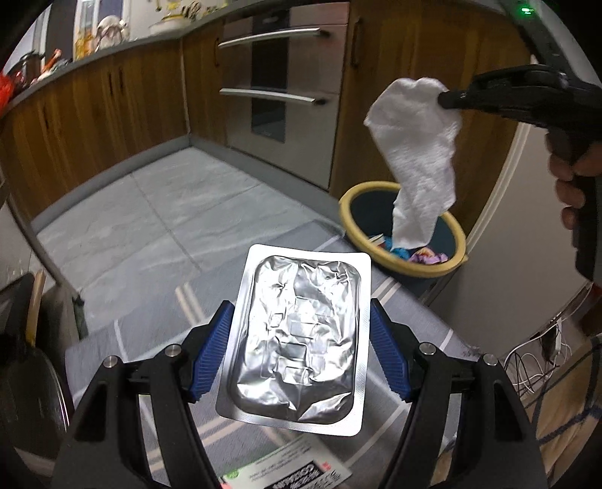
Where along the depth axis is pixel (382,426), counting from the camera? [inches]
I'd estimate 7.2 inches.
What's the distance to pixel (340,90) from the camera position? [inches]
Its depth is about 19.2 inches.
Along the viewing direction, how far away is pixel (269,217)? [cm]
Roughly 78.6 centimetres from the viewpoint.
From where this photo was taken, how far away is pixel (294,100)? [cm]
Maybe 54.9 centimetres.
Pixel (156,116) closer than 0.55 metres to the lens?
no
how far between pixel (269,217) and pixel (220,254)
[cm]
Estimated: 22.0 centimetres.
